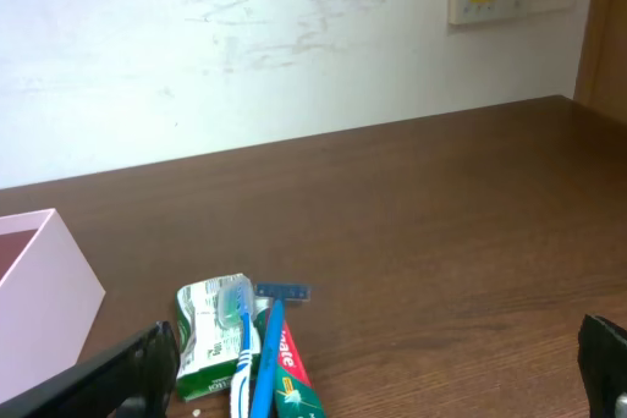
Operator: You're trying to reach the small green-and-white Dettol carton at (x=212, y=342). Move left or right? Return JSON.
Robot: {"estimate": "left"}
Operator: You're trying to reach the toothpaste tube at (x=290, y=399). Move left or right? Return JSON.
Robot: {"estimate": "left"}
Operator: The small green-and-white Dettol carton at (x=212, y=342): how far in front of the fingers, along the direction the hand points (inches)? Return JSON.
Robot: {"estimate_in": 5.1}
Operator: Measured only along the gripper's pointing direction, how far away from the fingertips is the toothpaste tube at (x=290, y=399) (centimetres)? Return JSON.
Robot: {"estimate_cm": 9.7}
